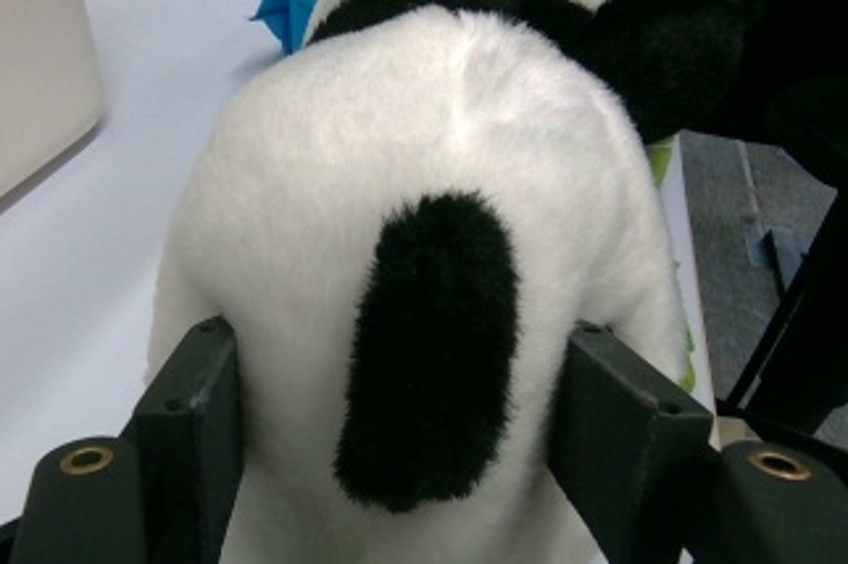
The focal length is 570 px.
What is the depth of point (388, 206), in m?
0.078
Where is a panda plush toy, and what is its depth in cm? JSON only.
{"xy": [417, 220], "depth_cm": 7.7}
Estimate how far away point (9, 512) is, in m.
0.181
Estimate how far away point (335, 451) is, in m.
0.088
